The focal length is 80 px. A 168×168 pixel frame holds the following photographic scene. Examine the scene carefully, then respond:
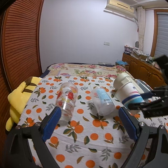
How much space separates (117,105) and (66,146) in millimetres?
222

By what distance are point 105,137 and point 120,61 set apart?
7.106 ft

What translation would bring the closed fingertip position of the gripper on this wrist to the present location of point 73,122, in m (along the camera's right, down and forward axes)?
(-0.040, 0.068, 0.075)

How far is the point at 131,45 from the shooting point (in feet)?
6.495

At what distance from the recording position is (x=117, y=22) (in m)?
1.563

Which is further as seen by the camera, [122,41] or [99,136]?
[122,41]

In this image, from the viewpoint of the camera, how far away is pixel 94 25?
1.635m

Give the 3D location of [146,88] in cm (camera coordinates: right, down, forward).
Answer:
(28.5, 1.9, 28.1)

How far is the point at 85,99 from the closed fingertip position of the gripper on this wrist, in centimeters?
16.2

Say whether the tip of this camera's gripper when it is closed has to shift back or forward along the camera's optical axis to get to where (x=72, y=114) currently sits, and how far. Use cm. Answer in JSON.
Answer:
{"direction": "forward", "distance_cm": 7.2}

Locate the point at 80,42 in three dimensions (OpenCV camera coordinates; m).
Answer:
(-0.103, -1.084, 1.869)

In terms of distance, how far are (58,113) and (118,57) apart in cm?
250.8

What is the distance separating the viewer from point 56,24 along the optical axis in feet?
4.951

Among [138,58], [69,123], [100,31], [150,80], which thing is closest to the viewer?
[69,123]

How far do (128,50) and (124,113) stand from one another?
2362 millimetres

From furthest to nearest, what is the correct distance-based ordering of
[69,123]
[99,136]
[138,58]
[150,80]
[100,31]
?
[100,31] → [138,58] → [150,80] → [69,123] → [99,136]

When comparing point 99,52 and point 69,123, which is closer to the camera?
point 69,123

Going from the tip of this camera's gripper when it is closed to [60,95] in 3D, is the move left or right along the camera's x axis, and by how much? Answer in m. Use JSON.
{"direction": "left", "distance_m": 0.076}

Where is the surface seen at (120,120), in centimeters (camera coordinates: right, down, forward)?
(11.2, 11.5, 21.0)

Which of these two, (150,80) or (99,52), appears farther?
(99,52)

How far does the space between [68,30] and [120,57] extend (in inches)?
67.76

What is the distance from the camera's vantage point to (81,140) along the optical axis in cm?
15.6

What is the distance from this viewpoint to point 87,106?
0.259 metres

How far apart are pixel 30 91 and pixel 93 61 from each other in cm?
200.3

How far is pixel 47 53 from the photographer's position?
6.274 feet

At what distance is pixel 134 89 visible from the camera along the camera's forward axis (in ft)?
0.596

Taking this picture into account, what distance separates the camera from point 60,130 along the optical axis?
17.6cm
